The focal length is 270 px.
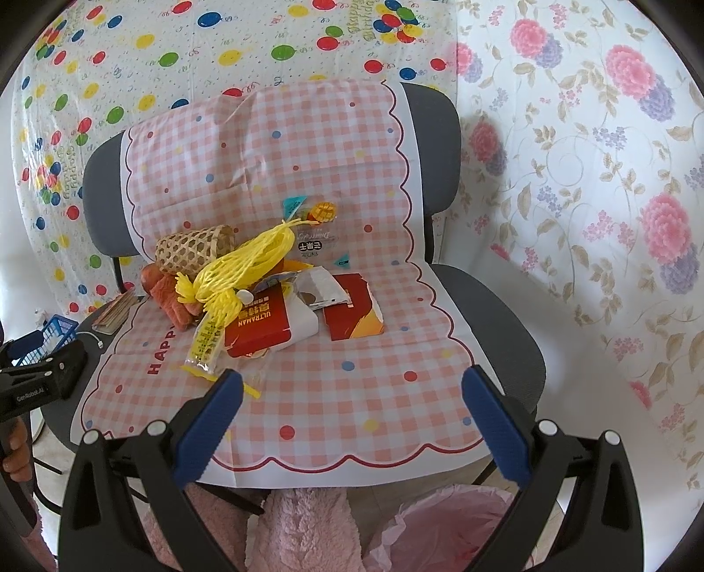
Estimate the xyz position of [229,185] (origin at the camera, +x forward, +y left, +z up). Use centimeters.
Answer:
(39.8, 20.4, 18.8)

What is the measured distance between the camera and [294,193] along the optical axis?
42.8 centimetres

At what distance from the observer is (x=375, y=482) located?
21.8cm

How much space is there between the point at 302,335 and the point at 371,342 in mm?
87

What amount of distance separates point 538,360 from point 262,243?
1.220 feet

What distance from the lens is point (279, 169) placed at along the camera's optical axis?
404 mm

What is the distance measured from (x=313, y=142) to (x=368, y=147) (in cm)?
9.4

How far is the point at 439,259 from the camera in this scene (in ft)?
2.970

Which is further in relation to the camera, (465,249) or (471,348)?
(465,249)

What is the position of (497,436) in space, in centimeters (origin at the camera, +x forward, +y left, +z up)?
(7.3, -5.0, -4.7)

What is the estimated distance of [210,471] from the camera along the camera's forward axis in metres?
0.212

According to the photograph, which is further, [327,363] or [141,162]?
[141,162]

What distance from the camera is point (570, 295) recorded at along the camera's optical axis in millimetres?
427

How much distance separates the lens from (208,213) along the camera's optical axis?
408 mm

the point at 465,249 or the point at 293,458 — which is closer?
the point at 293,458

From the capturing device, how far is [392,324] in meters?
0.368

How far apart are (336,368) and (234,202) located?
326mm
